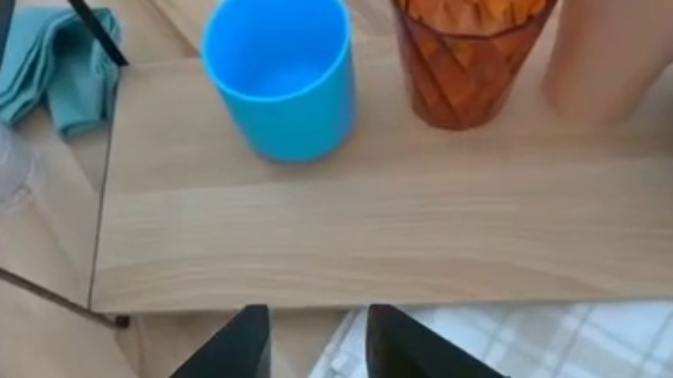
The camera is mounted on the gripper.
Depth estimate for the point at (94, 163), please.
A) 48.2 centimeters
B) 139.7 centimeters
C) 28.4 centimeters
D) 82.1 centimeters
A
how far the point at (109, 115) from the point at (642, 37)
A) 77.3 centimeters
B) 157.9 centimeters
C) 37.8 centimeters
C
Estimate depth: the point at (153, 345).
A) 21.6 centimeters
B) 155.0 centimeters
C) 80.3 centimeters
D) 41.6 centimeters
D
Would you say the point at (323, 303) is behind the point at (69, 218), depth-wise, from the camera's view?
A) No
B) Yes
A
Camera-to-point at (642, 37) range?
A) 31.8 centimeters
B) 11.8 centimeters
C) 52.2 centimeters
D) 19.4 centimeters
A
